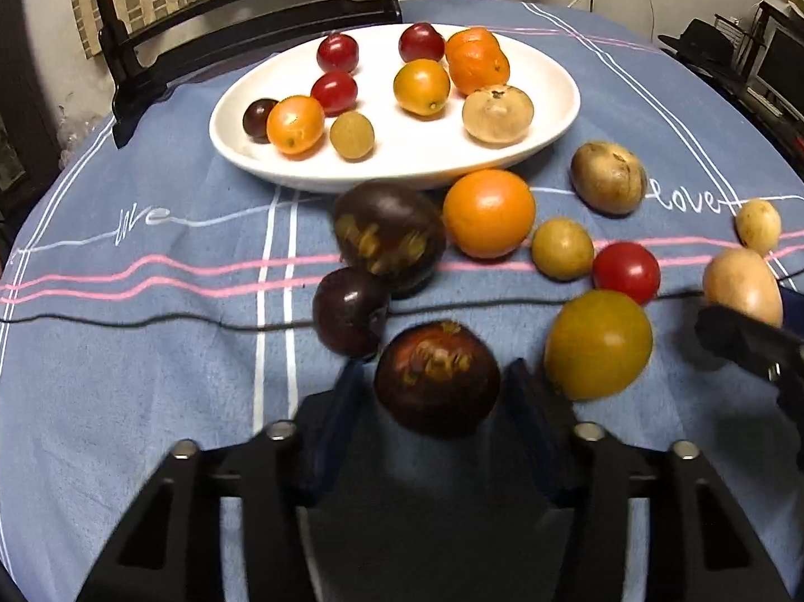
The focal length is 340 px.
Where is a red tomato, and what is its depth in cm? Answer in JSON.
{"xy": [627, 272], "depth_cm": 12.4}
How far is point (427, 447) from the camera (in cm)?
10.9
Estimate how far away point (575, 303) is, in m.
0.11
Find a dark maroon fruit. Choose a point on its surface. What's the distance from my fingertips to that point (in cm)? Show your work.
Where the fingertips would meet: at (433, 366), depth ≈ 13.1 cm
Dark maroon fruit: at (437, 378), depth ≈ 10.5 cm
Ahead = object depth − fingertip depth = 10.5 − 13.1 = -2.6 cm
Right of the fingertips ≈ 0.1 cm
Down from the fingertips ≈ -0.3 cm
Straight-line distance = √(ahead² + right² + down²) = √((-2.6)² + 0.1² + (-0.3)²) = 2.6 cm
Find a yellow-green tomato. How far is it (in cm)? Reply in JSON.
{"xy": [599, 345], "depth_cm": 9.9}
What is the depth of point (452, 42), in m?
0.22
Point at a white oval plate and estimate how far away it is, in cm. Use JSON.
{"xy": [546, 135], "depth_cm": 15.2}
